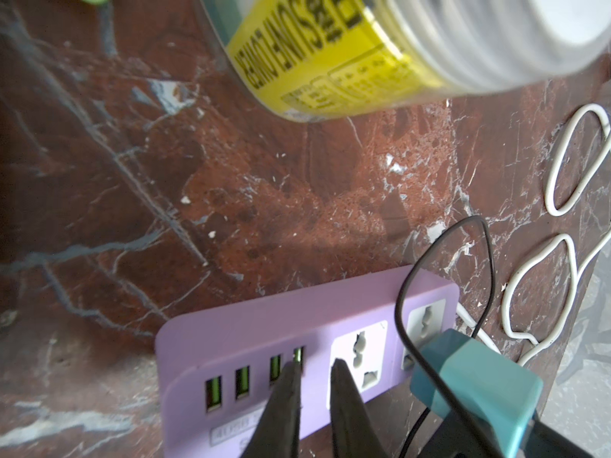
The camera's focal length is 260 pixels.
point-to-point distance the teal charger located at [476, 393]–the surface at [126, 346]: 0.140 meters
measured depth of the teal charger located at [476, 393]: 0.106 meters
camera-to-surface at [126, 346] distance: 0.096 meters
